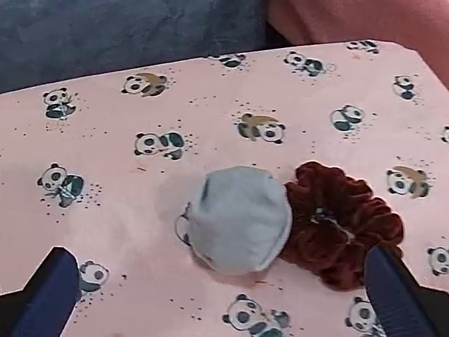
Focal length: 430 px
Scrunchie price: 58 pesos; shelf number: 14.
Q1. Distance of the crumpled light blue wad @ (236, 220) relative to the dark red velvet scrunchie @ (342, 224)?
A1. approximately 7.9 cm

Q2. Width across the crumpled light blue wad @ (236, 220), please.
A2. approximately 5.3 cm

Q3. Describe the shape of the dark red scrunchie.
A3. A ruffled, bunched-up ring

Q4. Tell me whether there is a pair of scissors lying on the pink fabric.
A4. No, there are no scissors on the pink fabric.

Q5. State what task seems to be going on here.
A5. The gripper appears to be reaching to pick up a small soft item from the patterned fabric.

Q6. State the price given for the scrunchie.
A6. 58 pesos

